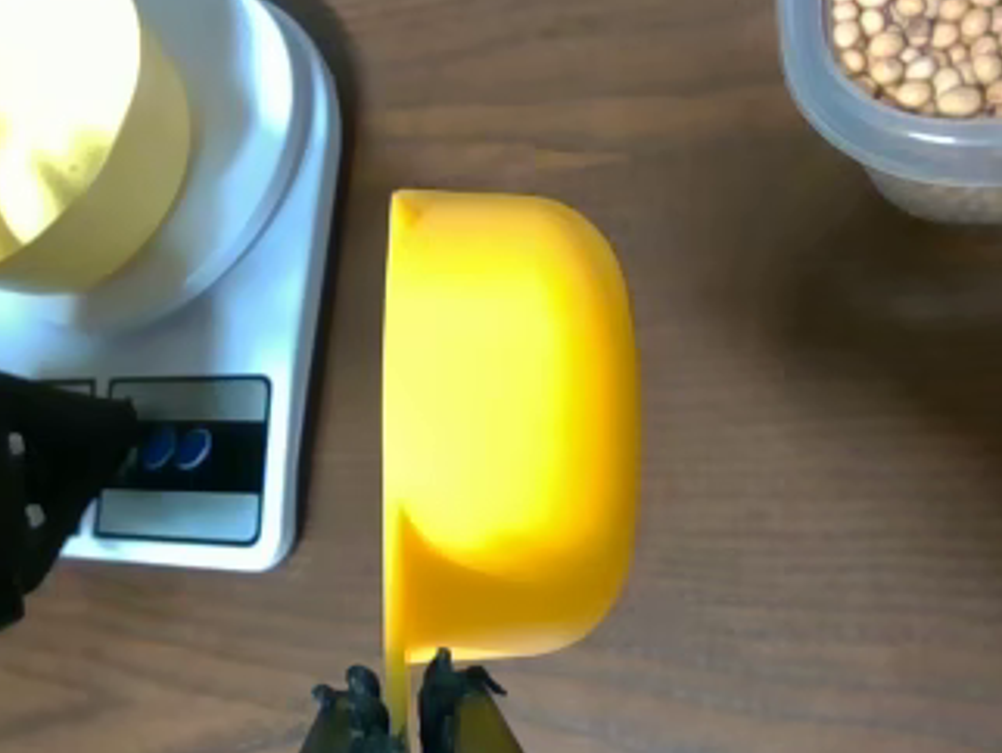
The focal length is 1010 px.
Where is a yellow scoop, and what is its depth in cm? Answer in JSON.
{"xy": [515, 378], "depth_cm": 9.9}
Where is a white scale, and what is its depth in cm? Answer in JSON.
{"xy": [182, 337], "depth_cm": 34.7}
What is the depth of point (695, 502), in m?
0.28
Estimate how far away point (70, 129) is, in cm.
36.6
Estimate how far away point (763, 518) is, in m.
0.27
